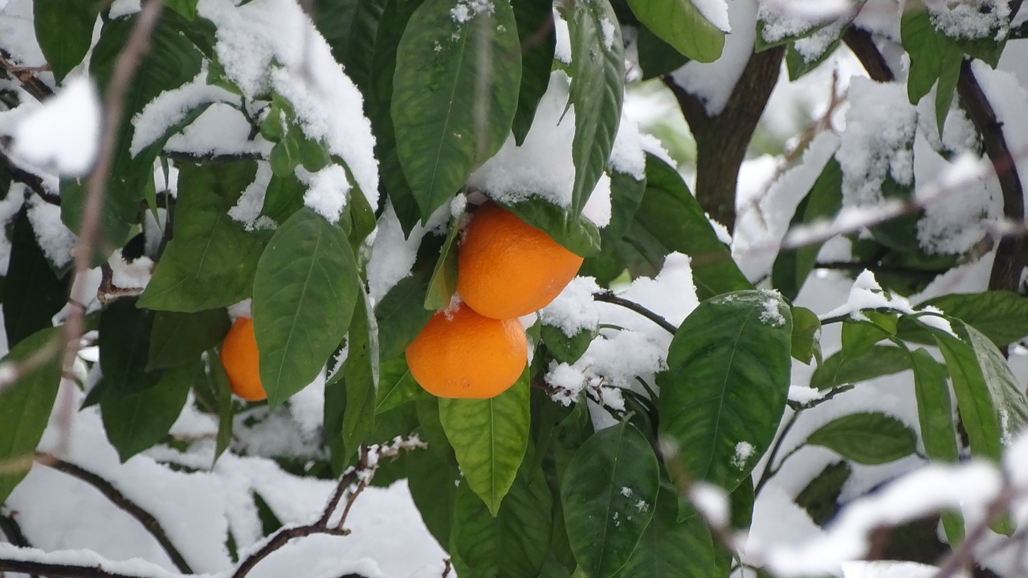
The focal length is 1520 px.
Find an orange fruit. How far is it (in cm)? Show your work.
Position in the image: (510, 264)
Endpoints: (459, 247), (566, 285)
Apparent size = sqrt((566 - 459)**2 + (285 - 247)**2) = 114 px
Real size ~ 6.0 cm
Distance = focal length * real size / apparent size = 1520 * 6.0 / 114 = 80.0 cm
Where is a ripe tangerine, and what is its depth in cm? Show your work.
Position in the image: (468, 355)
Endpoints: (407, 358), (528, 351)
Apparent size = sqrt((528 - 407)**2 + (358 - 351)**2) = 121 px
Real size ~ 6.6 cm
Distance = focal length * real size / apparent size = 1520 * 6.6 / 121 = 82.9 cm
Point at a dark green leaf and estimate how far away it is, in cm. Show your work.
Position in the image: (302, 303)
Endpoints: (278, 405), (316, 214)
Apparent size = sqrt((316 - 278)**2 + (405 - 214)**2) = 195 px
Real size ~ 8.7 cm
Distance = focal length * real size / apparent size = 1520 * 8.7 / 195 = 67.8 cm
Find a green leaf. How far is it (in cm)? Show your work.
Position in the image: (727, 384)
Endpoints: (702, 478), (749, 291)
Apparent size = sqrt((749 - 702)**2 + (478 - 291)**2) = 193 px
Real size ~ 10.6 cm
Distance = focal length * real size / apparent size = 1520 * 10.6 / 193 = 83.5 cm
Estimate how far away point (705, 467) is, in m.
0.807
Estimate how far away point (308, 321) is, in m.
0.668
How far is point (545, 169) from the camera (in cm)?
79.7
